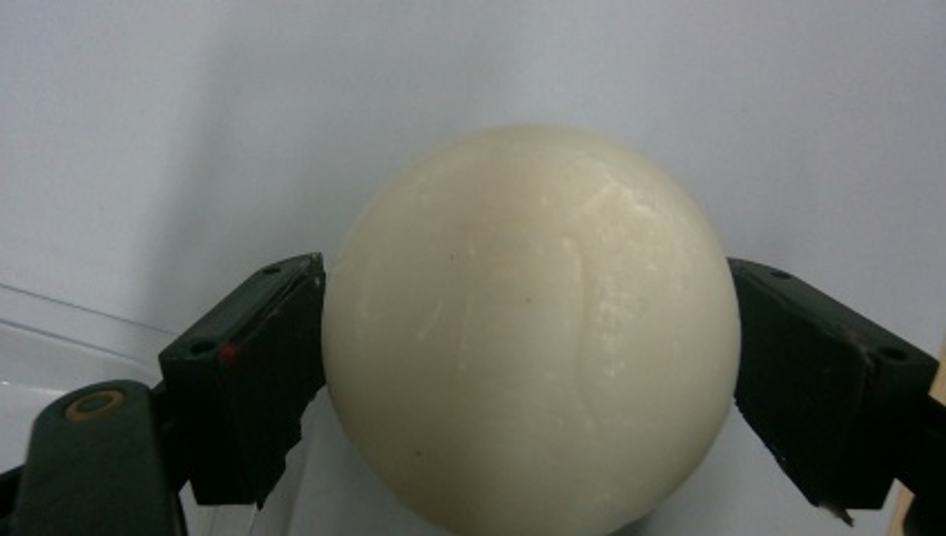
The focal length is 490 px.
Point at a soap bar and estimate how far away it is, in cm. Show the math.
Position in the image: (529, 318)
Edge pixels: (324, 330), (737, 330)
Apparent size = 737 - 324 = 413 px
True size ~ 5.5 cm
Depth = focal length * true size / apparent size = 490 * 5.5 / 413 = 6.5 cm
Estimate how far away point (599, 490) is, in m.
0.069
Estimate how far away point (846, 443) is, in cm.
6.4
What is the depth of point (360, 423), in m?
0.067
